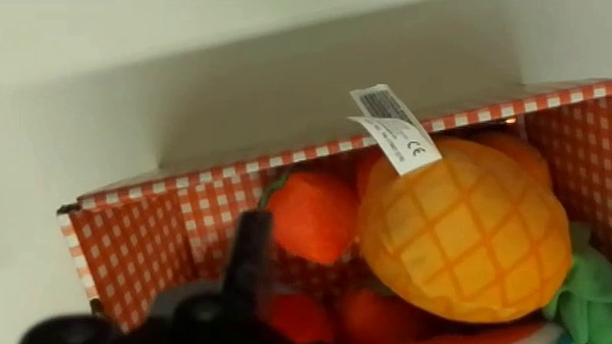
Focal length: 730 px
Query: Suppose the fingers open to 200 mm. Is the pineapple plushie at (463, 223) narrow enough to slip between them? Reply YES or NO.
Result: YES
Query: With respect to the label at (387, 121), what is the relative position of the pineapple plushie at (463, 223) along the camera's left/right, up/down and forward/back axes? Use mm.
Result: right 32, down 42 and forward 2
